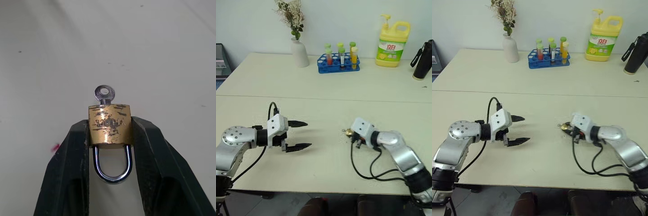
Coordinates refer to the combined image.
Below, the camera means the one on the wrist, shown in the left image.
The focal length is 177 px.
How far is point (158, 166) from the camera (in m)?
0.06
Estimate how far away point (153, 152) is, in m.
0.07
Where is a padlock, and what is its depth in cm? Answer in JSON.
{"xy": [110, 125], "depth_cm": 9.1}
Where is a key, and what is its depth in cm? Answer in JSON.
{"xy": [104, 94], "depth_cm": 10.6}
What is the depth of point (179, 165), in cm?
6.4
